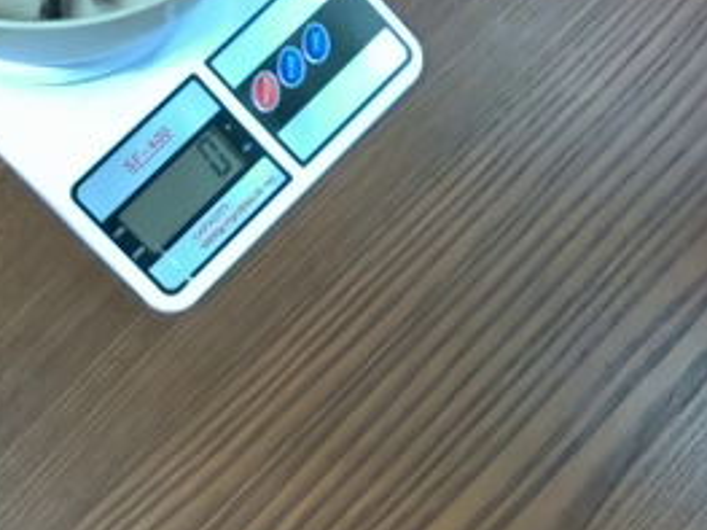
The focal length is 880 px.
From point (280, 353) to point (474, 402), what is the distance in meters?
0.081

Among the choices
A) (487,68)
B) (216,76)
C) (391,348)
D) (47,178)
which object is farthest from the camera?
(487,68)

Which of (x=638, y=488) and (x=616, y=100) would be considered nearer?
(x=638, y=488)

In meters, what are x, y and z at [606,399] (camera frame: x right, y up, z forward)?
(0.101, -0.056, 0.378)

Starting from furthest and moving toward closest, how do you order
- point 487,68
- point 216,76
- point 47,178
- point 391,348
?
point 487,68 > point 391,348 > point 216,76 > point 47,178

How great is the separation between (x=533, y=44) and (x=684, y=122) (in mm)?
74

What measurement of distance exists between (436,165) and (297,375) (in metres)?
0.106

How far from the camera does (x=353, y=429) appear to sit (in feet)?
1.136

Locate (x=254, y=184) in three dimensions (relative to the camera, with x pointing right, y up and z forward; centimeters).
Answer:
(-3.9, 3.1, 33.6)

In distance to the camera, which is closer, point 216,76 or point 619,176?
point 216,76

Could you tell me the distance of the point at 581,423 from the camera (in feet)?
1.223

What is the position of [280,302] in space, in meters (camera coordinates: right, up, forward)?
(-0.030, -0.015, 0.348)

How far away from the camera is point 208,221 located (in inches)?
12.91

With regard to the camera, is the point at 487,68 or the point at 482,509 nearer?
the point at 482,509

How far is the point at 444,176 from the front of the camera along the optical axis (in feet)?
1.238

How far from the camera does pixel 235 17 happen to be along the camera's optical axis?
34.1cm

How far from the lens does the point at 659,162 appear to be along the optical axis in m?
0.405

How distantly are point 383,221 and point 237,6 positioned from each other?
0.335 feet

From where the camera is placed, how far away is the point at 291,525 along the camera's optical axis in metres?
0.332

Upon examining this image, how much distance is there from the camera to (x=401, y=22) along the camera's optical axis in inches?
14.37

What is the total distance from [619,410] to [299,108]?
0.590 feet

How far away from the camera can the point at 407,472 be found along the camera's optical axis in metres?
0.349

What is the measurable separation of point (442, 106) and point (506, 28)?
0.047 metres
